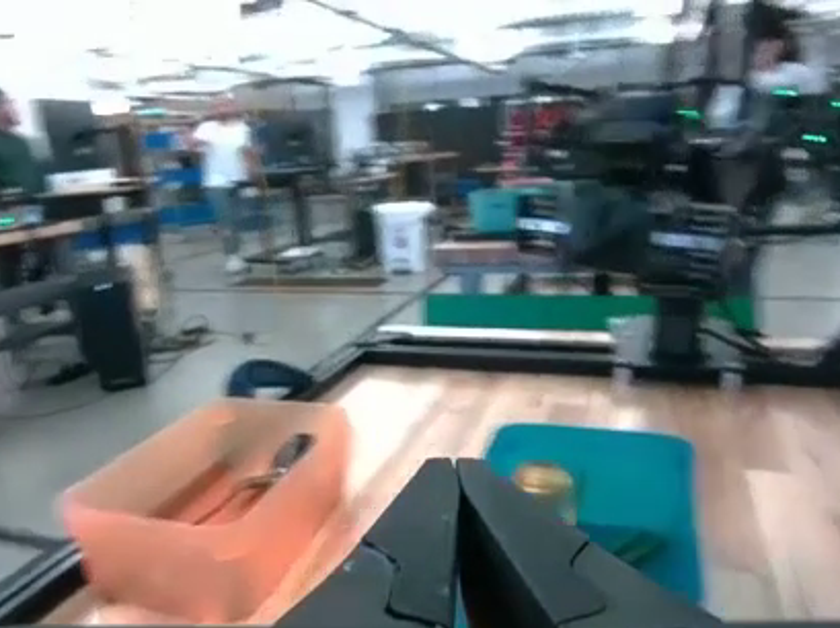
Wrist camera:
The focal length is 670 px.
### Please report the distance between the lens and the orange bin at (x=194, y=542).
369 mm

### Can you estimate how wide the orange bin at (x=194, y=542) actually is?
199 mm

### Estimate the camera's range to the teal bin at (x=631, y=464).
442 mm

